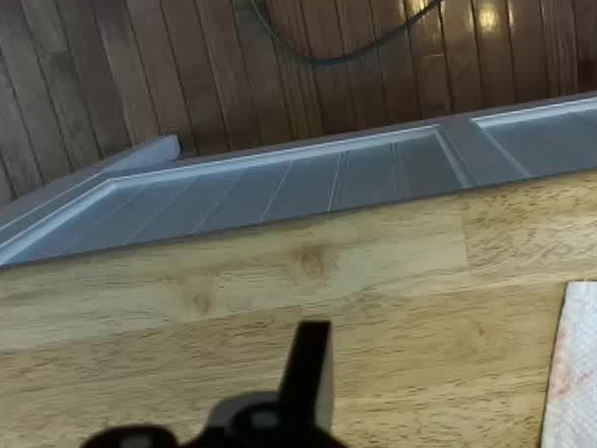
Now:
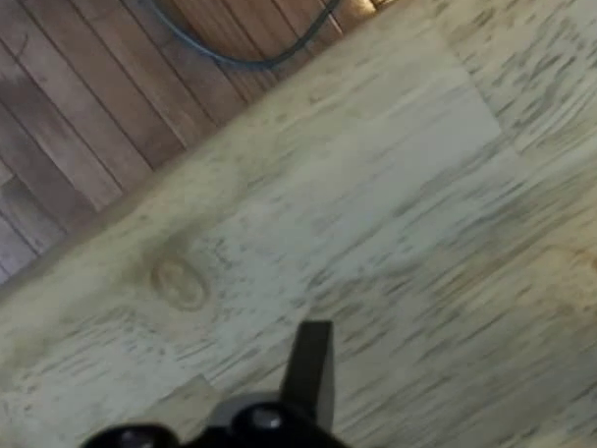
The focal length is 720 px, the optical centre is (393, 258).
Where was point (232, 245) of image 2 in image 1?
[341, 260]
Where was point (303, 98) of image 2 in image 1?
[398, 217]
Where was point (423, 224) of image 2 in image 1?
[420, 285]
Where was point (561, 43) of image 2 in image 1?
[504, 242]
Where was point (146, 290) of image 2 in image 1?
[297, 262]
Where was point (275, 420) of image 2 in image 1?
on the gripper
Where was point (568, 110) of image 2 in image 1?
[495, 267]
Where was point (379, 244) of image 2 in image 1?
[399, 285]
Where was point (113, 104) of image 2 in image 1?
[176, 34]
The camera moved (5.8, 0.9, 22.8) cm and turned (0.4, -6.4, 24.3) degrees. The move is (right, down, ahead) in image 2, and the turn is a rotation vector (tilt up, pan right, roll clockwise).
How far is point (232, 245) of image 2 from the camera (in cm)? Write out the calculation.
Same point in image 1: (341, 260)
Lens distortion: small
Without the rotation = (341, 260) rotated by (-0.4, 6.4, -24.3) degrees = (426, 269)
Parallax in x = 426 - 232 = 194 px
Pixels from centre = 426 - 393 = 33 px
Depth = (focal length * move right - pixels from centre * move ahead) / parallax = (720 * 5.8 - 33 * 22.8) / 194 = (4176 - 752.4) / 194 = 3423.6 / 194 = 17.6 cm
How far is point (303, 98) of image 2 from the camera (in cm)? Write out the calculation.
Same point in image 1: (398, 217)
Lens distortion: small
Without the rotation = (398, 217) rotated by (-0.4, 6.4, -24.3) degrees = (460, 206)
Parallax in x = 460 - 303 = 157 px
Pixels from centre = 460 - 393 = 67 px
Depth = (focal length * move right - pixels from centre * move ahead) / parallax = (720 * 5.8 - 67 * 22.8) / 157 = (4176 - 1527.6) / 157 = 2648.4 / 157 = 16.9 cm
